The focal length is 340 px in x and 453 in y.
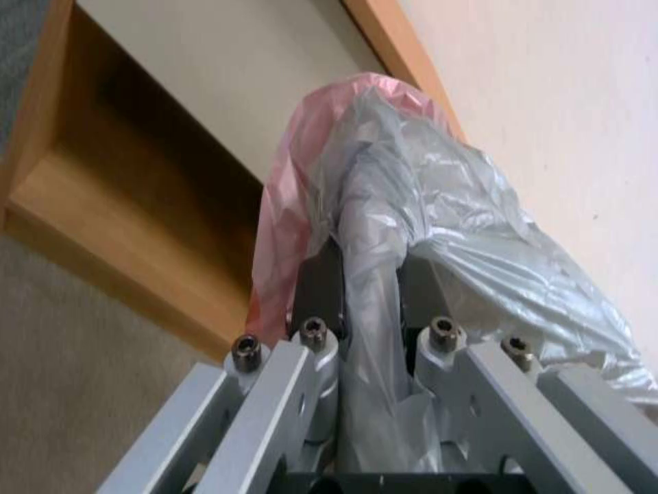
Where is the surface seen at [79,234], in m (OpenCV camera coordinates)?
(-0.296, -0.011, 0.393)

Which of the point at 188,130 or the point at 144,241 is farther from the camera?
the point at 188,130

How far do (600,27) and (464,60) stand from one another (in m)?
0.242

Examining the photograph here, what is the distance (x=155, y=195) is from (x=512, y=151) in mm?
717

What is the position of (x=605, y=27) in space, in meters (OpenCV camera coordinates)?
(0.505, -0.300, 0.605)

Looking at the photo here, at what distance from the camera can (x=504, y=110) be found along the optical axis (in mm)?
688

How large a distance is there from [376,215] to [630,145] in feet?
2.967

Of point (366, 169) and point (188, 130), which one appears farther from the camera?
point (188, 130)

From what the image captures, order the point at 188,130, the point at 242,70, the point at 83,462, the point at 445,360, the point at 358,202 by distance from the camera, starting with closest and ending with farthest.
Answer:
the point at 445,360 < the point at 358,202 < the point at 242,70 < the point at 83,462 < the point at 188,130

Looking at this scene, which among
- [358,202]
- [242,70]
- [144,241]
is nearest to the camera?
[358,202]

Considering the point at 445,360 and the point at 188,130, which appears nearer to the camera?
the point at 445,360

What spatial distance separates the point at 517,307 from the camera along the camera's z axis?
0.137 meters

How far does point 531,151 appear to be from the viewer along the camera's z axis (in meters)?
0.740

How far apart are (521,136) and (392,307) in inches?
29.62

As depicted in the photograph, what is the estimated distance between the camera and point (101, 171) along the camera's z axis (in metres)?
0.445

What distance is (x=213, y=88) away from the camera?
0.289 metres

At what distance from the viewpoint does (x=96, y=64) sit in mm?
402

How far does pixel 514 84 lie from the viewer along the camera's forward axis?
2.158 ft

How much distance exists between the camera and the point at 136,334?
1.523ft

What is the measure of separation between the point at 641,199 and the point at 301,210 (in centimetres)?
102.7

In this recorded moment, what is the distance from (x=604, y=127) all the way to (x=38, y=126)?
0.965m

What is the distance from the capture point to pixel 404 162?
14.0 cm

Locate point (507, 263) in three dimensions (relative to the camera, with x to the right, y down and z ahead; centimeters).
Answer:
(7.5, 0.5, 14.0)
